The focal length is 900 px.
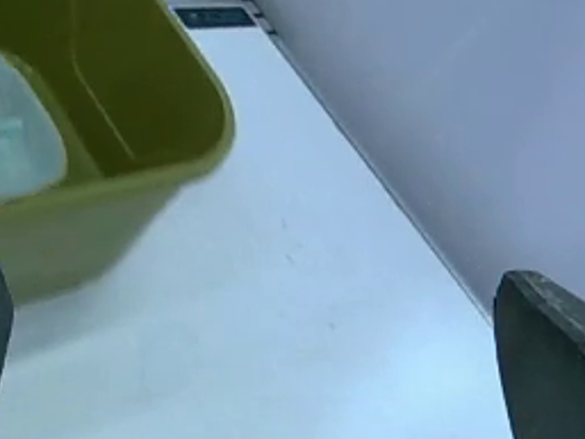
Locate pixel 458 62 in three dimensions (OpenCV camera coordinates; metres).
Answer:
(0.175, -0.166, 0.939)

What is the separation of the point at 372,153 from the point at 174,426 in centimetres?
48.9

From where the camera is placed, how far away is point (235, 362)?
0.693 m

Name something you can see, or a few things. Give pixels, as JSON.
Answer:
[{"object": "bin", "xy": [114, 169]}]

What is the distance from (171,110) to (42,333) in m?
0.182

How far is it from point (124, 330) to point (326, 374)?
17.7cm

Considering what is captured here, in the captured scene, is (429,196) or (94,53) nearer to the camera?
(94,53)

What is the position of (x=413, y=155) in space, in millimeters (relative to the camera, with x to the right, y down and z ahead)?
(134, -71, 996)

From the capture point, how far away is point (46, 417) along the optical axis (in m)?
0.582

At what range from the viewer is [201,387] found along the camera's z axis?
0.663m

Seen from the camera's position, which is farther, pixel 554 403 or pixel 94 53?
pixel 94 53

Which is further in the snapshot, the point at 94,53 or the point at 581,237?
the point at 581,237

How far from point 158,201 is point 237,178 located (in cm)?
26.4

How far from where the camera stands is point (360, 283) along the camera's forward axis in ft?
2.718

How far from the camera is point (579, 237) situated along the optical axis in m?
0.887

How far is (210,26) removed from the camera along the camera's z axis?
97.1 cm

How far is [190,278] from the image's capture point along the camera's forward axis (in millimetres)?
722

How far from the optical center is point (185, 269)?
0.726 metres
